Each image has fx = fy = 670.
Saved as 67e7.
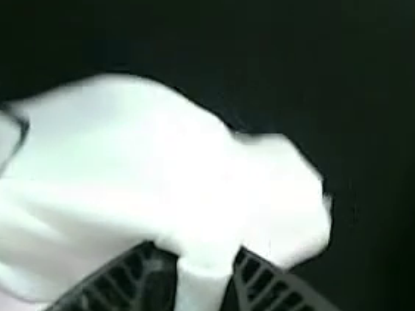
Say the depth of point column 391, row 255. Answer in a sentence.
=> The camera is separated from point column 391, row 255 by 333 millimeters.
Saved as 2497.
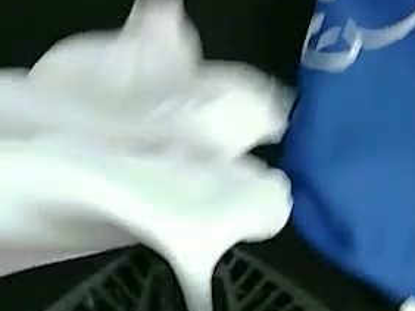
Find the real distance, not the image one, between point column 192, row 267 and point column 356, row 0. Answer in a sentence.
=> distance from point column 192, row 267 to point column 356, row 0 is roughly 219 millimeters
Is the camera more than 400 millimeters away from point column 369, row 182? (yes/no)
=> No.
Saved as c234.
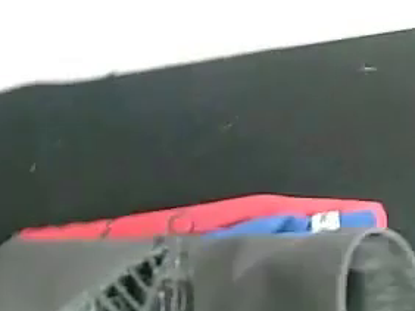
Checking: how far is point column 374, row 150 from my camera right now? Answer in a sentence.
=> Point column 374, row 150 appears at a camera distance of 374 millimeters.
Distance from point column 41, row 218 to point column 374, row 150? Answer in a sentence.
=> The distance from point column 374, row 150 to point column 41, row 218 is 184 millimeters.
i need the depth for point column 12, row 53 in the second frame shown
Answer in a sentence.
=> Point column 12, row 53 in the second frame shown appears at a camera distance of 343 millimeters.
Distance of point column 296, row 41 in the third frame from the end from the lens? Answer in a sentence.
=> The camera is separated from point column 296, row 41 in the third frame from the end by 371 millimeters.
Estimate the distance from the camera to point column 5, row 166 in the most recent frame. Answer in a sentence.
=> Relative to the camera, point column 5, row 166 in the most recent frame sits at a depth of 355 millimeters.
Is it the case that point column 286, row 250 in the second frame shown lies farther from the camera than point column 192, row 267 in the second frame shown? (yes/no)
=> Yes.
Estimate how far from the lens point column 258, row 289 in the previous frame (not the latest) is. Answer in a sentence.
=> Point column 258, row 289 in the previous frame (not the latest) appears at a camera distance of 117 millimeters.
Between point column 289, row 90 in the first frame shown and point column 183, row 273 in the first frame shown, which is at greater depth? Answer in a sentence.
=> Of point column 289, row 90 in the first frame shown and point column 183, row 273 in the first frame shown, the one with the larger depth is point column 289, row 90 in the first frame shown.
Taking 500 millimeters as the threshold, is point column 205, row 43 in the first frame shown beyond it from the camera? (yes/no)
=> No.
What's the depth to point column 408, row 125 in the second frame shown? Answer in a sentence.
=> Point column 408, row 125 in the second frame shown sits 297 millimeters from the camera.
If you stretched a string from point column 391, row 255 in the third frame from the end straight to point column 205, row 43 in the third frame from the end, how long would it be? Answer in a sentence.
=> distance from point column 391, row 255 in the third frame from the end to point column 205, row 43 in the third frame from the end is roughly 150 millimeters
